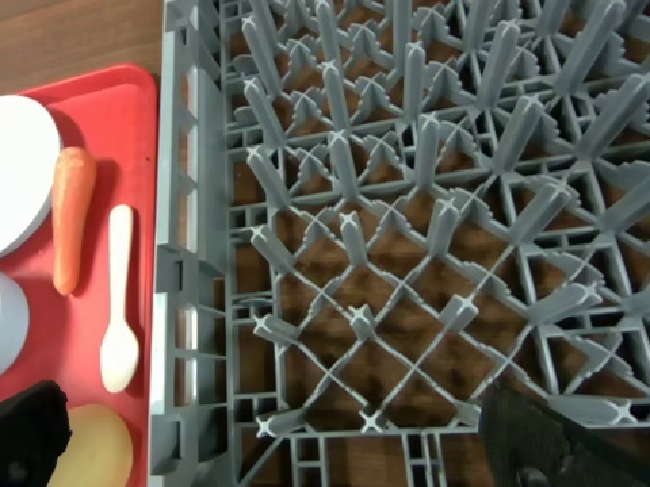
Query: If the carrot were slid right in the camera's view with the gripper held still, would the two get closer?
Result: Yes.
Query: Nudging the carrot sideways with fingers on its right side in the camera's view: away from the gripper or toward the gripper?
Result: Away from the gripper.
Query: A hand reaching in from which edge of the photo is less likely to knock the grey rack at x=569, y=115, left or right?
Result: Left.
